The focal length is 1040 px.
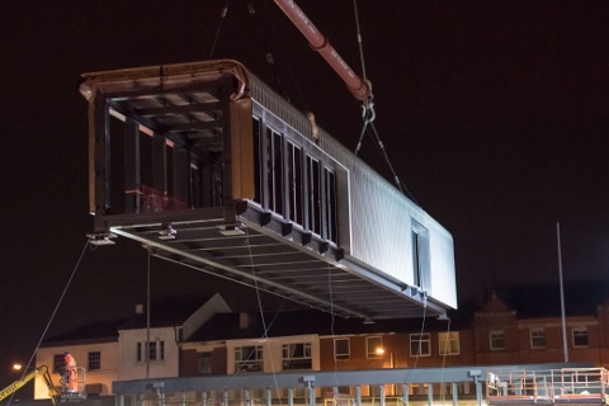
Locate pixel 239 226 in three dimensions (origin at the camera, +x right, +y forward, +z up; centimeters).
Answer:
(-137, 2169, -49)

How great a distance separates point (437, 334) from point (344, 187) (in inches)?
2075

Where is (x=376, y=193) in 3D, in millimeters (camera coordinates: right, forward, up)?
(2055, 29667, 273)

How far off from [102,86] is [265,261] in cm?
741

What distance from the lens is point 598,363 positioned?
7279 cm

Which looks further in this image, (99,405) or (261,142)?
(99,405)

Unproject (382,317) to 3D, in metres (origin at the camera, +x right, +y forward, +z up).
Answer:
(2.98, 39.64, -4.39)

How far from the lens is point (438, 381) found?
156ft

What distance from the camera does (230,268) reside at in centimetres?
2706

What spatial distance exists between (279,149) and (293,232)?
2.21 metres

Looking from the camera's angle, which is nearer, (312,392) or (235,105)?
(235,105)

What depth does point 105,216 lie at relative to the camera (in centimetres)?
2233

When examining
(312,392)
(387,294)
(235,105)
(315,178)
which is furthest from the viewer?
(312,392)

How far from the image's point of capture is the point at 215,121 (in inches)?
935

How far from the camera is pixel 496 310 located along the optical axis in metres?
76.9

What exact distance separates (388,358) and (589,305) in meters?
15.1

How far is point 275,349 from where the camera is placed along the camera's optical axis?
79656 mm

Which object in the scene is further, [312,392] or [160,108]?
[312,392]

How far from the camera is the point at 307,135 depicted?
25.0 metres

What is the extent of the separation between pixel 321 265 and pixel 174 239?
17.0ft

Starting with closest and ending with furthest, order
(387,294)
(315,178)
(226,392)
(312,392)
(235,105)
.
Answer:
1. (235,105)
2. (315,178)
3. (387,294)
4. (312,392)
5. (226,392)

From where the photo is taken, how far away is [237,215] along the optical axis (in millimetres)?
21511

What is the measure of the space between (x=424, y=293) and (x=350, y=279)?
5.87m
